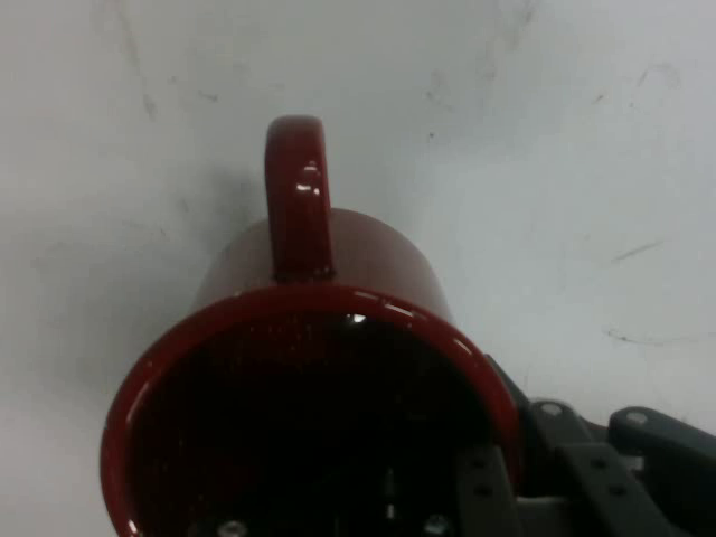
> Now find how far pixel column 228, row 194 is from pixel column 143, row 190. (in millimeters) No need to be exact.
37 millimeters
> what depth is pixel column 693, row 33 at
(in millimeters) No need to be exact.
245 millimeters
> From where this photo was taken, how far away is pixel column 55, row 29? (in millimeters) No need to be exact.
275 millimeters
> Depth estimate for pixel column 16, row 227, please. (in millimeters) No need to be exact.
301 millimeters
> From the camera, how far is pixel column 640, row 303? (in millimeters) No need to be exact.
275 millimeters
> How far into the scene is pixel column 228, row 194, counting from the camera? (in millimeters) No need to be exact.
284 millimeters
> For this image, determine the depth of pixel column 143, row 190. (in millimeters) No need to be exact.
289 millimeters
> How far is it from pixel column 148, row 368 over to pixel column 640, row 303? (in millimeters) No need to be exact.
214 millimeters
